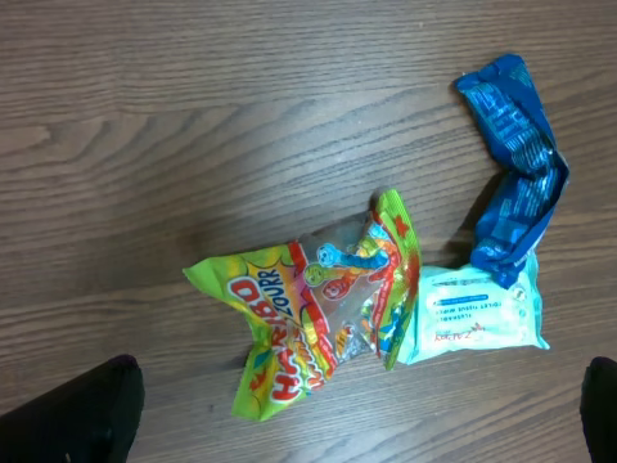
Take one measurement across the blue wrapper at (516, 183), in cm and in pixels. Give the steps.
Actual span ≈ 16.7 cm
Endpoints: (505, 55), (524, 265)
Apparent span = √((524 - 505)² + (265 - 55)²) = 211 px
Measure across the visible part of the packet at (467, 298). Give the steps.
Actual span ≈ 6.5 cm
Endpoints: (464, 268), (473, 348)
Apparent span = √((473 - 464)² + (348 - 268)²) = 81 px
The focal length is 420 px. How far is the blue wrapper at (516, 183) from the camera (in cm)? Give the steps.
Depth = focal length · actual span / apparent span = 420 · 16.7 / 211 = 33.2 cm
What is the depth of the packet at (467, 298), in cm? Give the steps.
Depth = focal length · actual span / apparent span = 420 · 6.5 / 81 = 33.7 cm
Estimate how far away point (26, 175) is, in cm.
28.8
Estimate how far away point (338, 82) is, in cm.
32.1
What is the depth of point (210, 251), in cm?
31.8
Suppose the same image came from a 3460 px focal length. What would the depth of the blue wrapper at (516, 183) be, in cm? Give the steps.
Depth = focal length · actual span / apparent span = 3460 · 16.7 / 211 = 273.8 cm
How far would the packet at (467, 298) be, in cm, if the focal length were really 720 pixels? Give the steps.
Depth = focal length · actual span / apparent span = 720 · 6.5 / 81 = 57.8 cm
